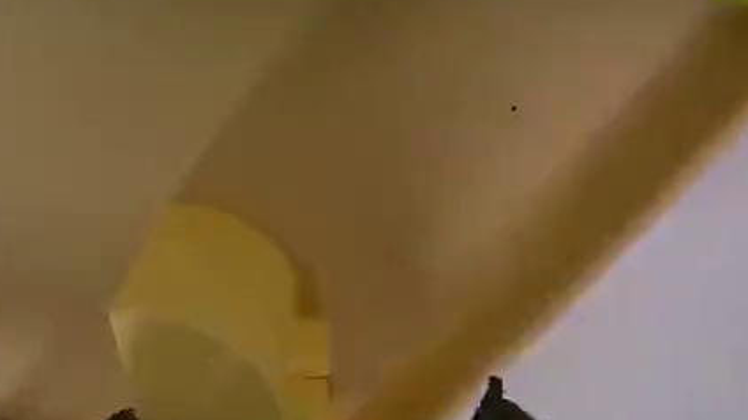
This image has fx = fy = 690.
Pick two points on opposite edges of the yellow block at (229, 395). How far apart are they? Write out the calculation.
Physical size ≈ 2.7 cm
Opposite edges: (140, 418), (329, 370)
Size in pixels = √((329 − 140)² + (418 − 370)²) = 195 px
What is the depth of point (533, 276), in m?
0.111
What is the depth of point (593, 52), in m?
0.099
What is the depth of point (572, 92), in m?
0.101
